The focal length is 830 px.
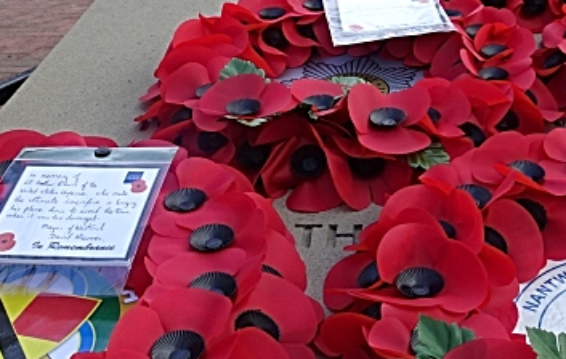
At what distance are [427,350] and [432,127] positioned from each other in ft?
1.54

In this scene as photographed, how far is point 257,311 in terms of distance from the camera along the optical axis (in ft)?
2.72

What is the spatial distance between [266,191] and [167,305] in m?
0.42

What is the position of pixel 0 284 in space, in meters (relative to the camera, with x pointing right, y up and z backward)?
(-0.30, -0.11, -0.93)

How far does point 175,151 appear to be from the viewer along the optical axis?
107cm

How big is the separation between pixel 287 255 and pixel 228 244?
77mm

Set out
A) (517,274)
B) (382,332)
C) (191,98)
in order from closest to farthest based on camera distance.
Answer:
(382,332)
(517,274)
(191,98)

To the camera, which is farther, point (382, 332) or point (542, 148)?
point (542, 148)

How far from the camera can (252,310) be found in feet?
2.71

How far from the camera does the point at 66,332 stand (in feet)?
2.82

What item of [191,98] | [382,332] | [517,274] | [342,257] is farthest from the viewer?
[191,98]

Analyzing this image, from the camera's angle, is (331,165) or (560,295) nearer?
(560,295)

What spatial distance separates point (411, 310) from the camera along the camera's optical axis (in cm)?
75

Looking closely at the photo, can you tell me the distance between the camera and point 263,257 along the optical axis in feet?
2.75

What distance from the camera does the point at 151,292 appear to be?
0.81 m

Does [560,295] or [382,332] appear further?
[560,295]

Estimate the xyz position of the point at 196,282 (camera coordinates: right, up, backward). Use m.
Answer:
(-0.08, -0.10, -0.81)

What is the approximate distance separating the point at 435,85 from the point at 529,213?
0.29 metres

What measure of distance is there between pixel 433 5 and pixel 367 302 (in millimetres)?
767

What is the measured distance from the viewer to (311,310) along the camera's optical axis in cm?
86

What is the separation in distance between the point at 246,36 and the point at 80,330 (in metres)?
0.68

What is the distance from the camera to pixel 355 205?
1.10 m

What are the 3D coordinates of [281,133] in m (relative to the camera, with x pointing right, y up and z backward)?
(0.00, 0.06, -1.16)
